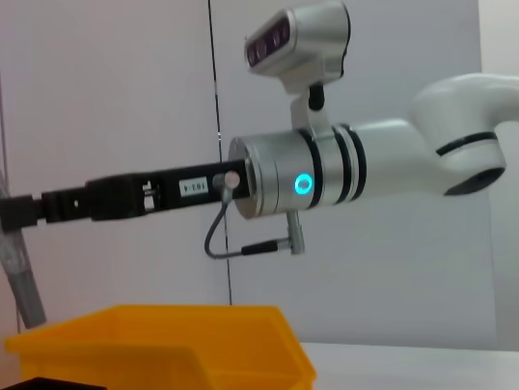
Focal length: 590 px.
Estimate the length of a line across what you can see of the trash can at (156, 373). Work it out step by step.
Actual span ≈ 24.1 cm
Edge pixels: (21, 373), (315, 373)
Apparent span = 315 − 21 = 294 px
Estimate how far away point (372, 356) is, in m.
0.76
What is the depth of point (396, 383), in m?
0.65
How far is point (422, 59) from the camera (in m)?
0.82
